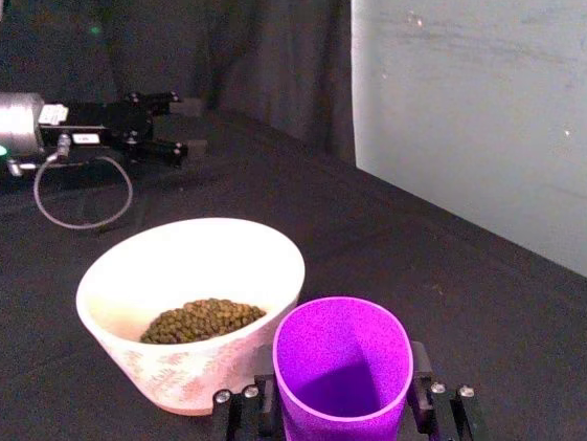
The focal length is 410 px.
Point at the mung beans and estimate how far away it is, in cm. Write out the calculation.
Pixel: (200, 321)
Edges: (147, 329), (261, 310)
Apparent span = √((261 - 147)² + (329 - 310)²) = 116 px
Real span ≈ 8.1 cm
Depth = focal length · real span / apparent span = 410 · 8.1 / 116 = 28.6 cm
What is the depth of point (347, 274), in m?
0.382
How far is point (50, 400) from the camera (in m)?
0.255
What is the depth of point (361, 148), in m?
1.041
